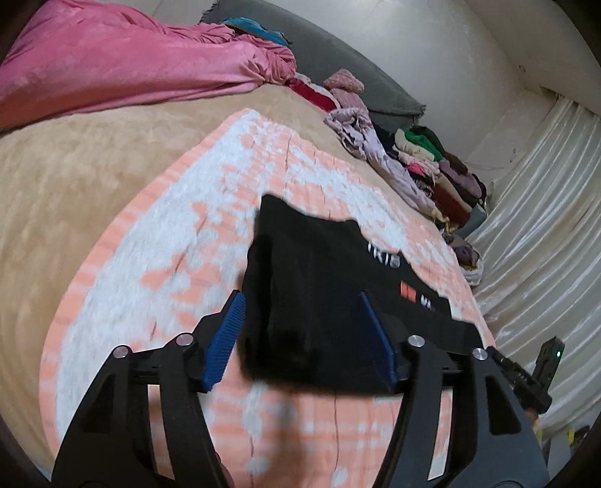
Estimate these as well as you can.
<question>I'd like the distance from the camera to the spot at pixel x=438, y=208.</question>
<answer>174.3 centimeters</answer>
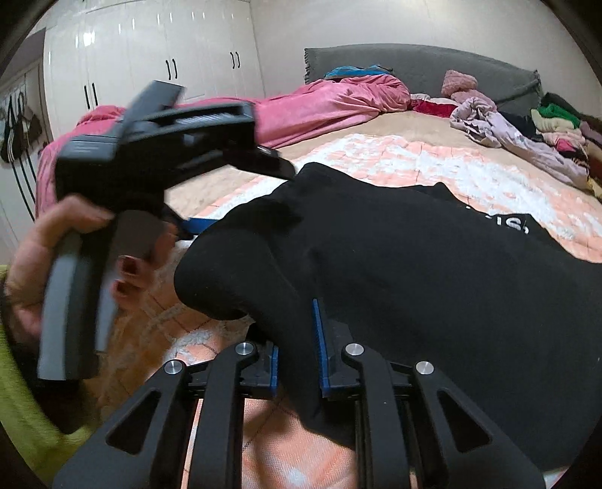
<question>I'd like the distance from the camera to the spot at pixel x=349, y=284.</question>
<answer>13.1 centimeters</answer>
